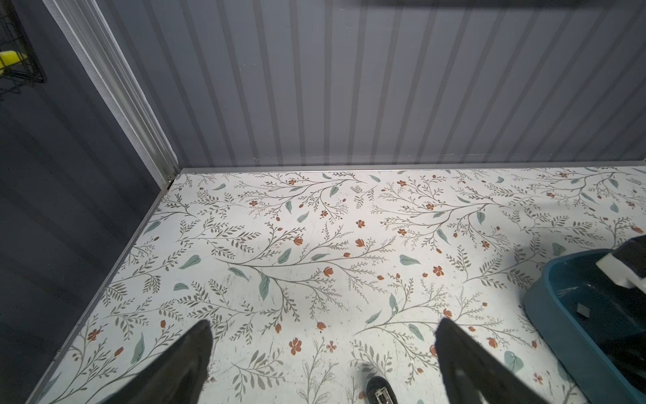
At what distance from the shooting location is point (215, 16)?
1.198ft

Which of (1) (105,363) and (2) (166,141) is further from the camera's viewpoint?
(2) (166,141)

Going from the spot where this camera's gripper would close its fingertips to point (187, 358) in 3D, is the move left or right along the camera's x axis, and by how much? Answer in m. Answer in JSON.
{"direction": "left", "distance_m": 0.045}

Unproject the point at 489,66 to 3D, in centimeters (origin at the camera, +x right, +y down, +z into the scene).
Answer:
(30.9, -23.6, 42.2)

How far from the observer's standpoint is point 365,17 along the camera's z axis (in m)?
0.370

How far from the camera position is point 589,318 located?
0.304m

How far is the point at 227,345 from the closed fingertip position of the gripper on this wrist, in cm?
25.7

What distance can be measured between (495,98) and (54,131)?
757mm

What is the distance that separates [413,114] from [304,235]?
13.09 inches

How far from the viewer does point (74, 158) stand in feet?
1.149

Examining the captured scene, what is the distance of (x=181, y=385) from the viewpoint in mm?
78

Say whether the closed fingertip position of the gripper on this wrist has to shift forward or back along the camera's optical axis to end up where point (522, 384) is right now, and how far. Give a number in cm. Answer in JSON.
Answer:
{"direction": "back", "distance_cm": 3.1}

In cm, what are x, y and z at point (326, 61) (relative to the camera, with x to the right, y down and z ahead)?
(0.5, -23.8, 41.1)

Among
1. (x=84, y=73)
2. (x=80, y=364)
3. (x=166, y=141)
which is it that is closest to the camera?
(x=80, y=364)

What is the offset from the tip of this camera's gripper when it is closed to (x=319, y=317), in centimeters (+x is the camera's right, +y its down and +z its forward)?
(-0.5, 9.7, 21.6)

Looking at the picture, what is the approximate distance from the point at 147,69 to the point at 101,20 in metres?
0.076

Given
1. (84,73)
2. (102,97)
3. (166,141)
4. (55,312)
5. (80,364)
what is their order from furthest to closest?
(166,141) > (102,97) > (84,73) > (55,312) > (80,364)

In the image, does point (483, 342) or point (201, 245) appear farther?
point (201, 245)

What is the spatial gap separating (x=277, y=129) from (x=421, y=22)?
31.9 cm

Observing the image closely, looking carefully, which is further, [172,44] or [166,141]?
[166,141]

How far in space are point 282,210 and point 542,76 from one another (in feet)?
1.822

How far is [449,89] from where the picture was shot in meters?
0.450

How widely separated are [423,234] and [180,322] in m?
0.396

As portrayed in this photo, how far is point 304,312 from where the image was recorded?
314 millimetres

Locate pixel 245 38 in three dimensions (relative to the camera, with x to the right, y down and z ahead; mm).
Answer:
(-133, -260, 386)

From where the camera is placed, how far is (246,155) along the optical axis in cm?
54.4

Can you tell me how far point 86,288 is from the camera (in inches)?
14.32
